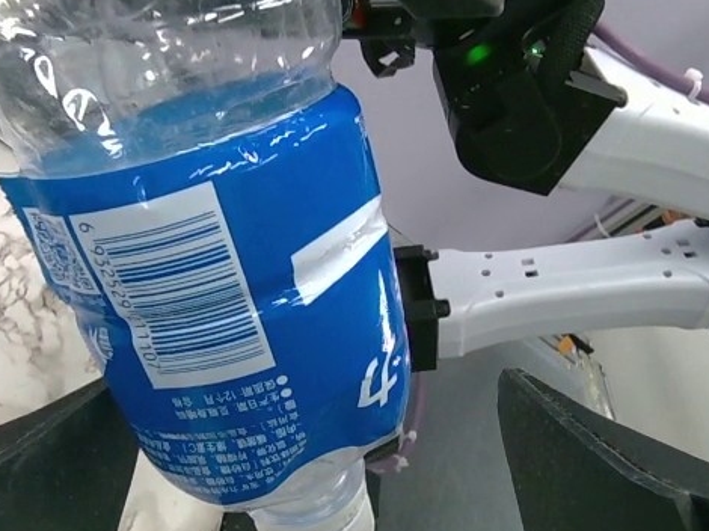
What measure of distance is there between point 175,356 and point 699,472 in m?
0.077

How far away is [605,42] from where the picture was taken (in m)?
0.311

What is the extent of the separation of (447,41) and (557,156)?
0.073 m

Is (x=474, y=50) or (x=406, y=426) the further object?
(x=406, y=426)

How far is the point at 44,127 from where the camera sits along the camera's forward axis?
0.082 metres

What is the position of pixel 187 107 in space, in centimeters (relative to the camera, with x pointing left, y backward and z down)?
(2.3, -8.2, -2.1)

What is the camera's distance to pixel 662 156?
30.0cm

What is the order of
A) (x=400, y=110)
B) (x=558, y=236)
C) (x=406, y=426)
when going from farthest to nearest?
(x=558, y=236) → (x=400, y=110) → (x=406, y=426)

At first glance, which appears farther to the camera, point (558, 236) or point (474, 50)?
point (558, 236)

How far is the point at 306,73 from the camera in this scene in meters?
0.090

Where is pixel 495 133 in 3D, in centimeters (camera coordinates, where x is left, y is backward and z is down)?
(-6.1, -26.2, -5.7)

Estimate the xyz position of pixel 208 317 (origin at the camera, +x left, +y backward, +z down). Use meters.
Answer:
(0.022, -0.087, 0.008)

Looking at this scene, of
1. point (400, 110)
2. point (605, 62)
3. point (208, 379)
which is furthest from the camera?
point (400, 110)

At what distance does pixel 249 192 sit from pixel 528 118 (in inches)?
8.09

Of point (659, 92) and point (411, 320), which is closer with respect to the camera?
point (659, 92)

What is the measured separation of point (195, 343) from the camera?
0.088 m

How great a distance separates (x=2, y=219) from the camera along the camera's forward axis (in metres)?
0.389

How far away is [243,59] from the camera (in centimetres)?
8.5

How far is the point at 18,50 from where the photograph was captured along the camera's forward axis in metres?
0.079

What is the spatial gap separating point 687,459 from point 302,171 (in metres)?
0.072

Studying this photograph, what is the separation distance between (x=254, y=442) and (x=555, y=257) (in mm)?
333

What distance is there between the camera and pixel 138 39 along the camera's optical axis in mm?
82

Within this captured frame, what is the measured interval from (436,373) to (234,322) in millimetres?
553
